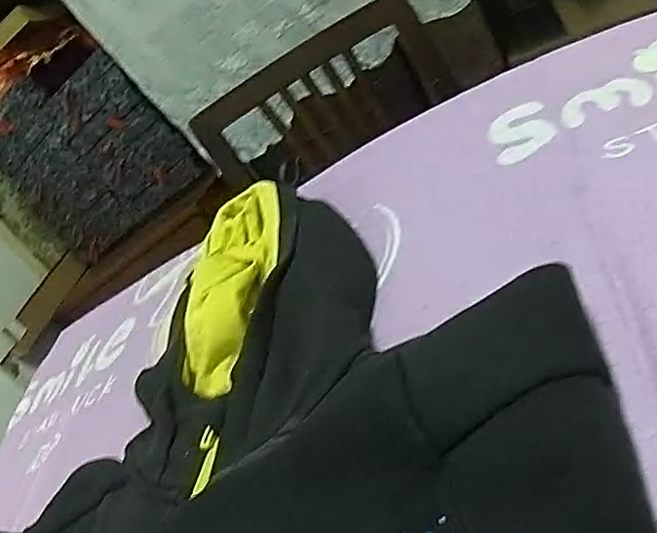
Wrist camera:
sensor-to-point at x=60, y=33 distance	1446 millimetres
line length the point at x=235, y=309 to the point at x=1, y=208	1361 millimetres
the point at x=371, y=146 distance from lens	490 millimetres
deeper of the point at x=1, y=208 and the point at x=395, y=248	the point at x=1, y=208
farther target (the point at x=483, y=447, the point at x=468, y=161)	the point at x=468, y=161
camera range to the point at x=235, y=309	337 millimetres
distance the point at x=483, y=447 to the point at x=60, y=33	1668 millimetres
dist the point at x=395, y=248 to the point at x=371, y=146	175 millimetres
